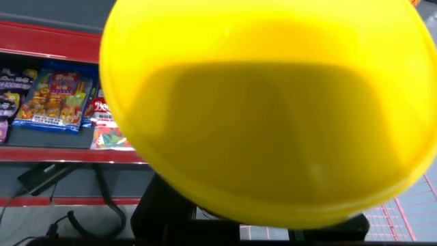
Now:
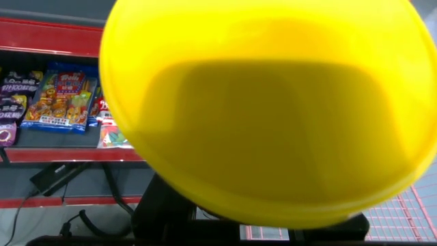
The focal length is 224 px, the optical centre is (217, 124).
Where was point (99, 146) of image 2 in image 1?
[92, 147]
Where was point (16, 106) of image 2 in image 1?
[8, 104]
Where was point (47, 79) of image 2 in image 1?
[41, 78]
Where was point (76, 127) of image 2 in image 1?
[69, 127]
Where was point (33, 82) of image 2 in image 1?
[26, 80]
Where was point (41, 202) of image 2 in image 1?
[28, 202]
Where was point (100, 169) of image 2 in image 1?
[91, 169]
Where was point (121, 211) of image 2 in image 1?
[110, 212]
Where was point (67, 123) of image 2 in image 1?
[60, 123]
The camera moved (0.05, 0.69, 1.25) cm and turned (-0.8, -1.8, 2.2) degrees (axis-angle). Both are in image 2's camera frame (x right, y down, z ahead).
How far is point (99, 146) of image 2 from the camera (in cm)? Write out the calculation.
Same point in image 1: (92, 147)
Lens distortion: small
Corrected for the turn = (92, 147) rotated by (0.8, 1.8, -2.2) degrees = (102, 148)
Disparity in x = 102 - 99 = 3 px, too small to triangulate
Depth ~ 63.2 cm
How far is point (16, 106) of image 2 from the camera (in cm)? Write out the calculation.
Same point in image 1: (8, 104)
Lens distortion: small
Corrected for the turn = (8, 104) rotated by (0.8, 1.8, -2.2) degrees = (20, 109)
Disparity in x = 20 - 16 = 4 px, too small to triangulate
Depth ~ 63.6 cm
